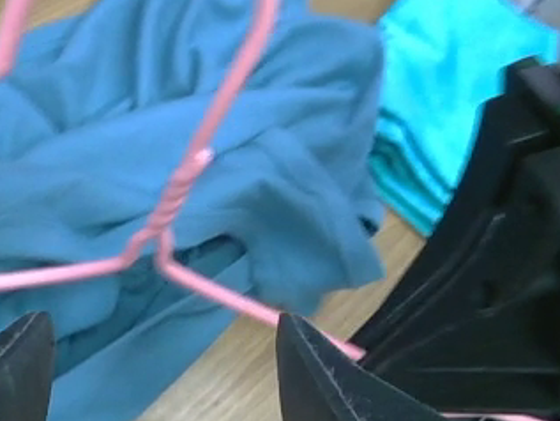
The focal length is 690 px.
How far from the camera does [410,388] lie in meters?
0.233

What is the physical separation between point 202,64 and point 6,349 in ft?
0.987

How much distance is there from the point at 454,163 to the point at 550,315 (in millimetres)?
285

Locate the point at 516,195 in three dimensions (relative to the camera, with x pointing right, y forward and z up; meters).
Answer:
(0.062, 0.193, 0.004)

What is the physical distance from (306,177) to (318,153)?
0.023 m

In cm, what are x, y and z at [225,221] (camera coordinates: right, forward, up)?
(-3.0, 36.7, -0.6)

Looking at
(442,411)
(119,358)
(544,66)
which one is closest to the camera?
(544,66)

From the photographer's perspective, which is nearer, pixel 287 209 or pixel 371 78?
pixel 287 209

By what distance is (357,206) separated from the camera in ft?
1.323

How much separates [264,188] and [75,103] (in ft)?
0.371

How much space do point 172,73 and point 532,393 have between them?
0.834 ft

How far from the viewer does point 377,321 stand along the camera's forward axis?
0.236 metres

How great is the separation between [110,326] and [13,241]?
0.082 metres

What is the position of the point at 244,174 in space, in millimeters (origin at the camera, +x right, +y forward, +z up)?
(-19, 360, 18)

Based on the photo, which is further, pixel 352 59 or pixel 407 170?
pixel 407 170

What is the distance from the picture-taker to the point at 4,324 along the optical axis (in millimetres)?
331

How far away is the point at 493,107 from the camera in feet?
0.674

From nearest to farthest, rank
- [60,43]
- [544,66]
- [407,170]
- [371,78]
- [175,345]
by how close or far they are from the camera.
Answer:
[544,66], [175,345], [60,43], [371,78], [407,170]

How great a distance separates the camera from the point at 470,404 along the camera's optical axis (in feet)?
0.771

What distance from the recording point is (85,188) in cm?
33.0

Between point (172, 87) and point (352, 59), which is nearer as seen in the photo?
point (172, 87)

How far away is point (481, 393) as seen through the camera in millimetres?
233

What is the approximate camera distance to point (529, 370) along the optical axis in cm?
22.4
